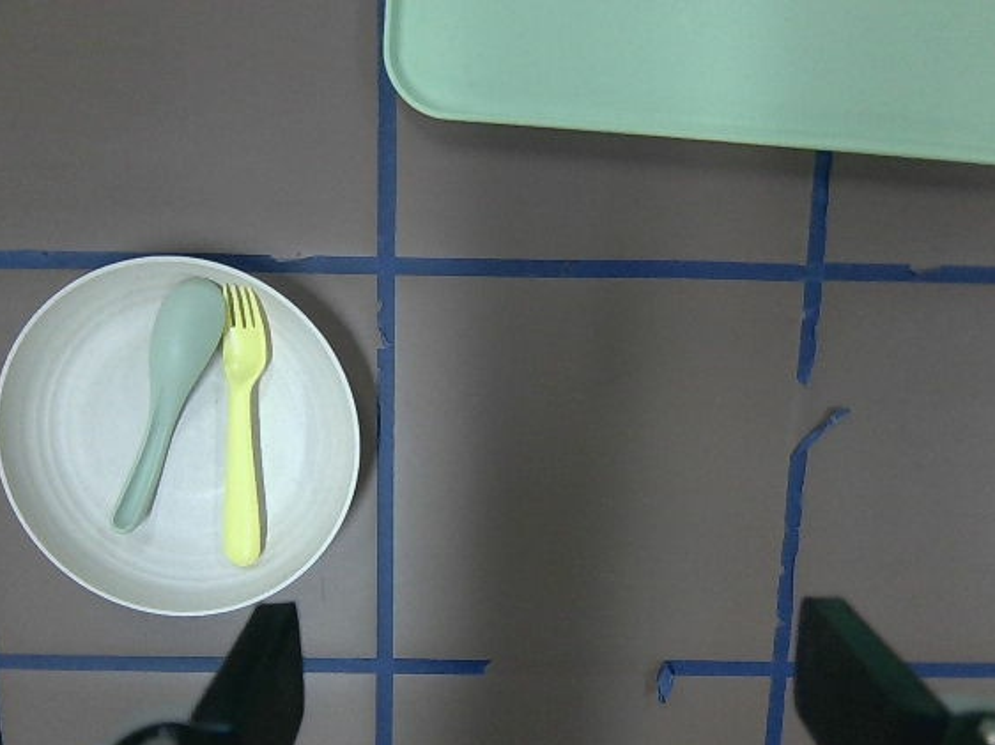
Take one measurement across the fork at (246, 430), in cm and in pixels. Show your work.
Actual size ≈ 15.8 cm
Endpoints: (246, 287), (246, 565)
Size in the image = 565 - 287 = 278 px
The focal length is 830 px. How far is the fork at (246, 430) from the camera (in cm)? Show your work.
Distance = focal length · actual size / size in the image = 830 · 15.8 / 278 = 47.2 cm
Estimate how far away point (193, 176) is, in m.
0.452
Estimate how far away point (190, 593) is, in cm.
48.6
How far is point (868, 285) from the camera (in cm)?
46.3
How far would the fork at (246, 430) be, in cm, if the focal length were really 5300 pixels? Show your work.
Distance = focal length · actual size / size in the image = 5300 · 15.8 / 278 = 301.2 cm
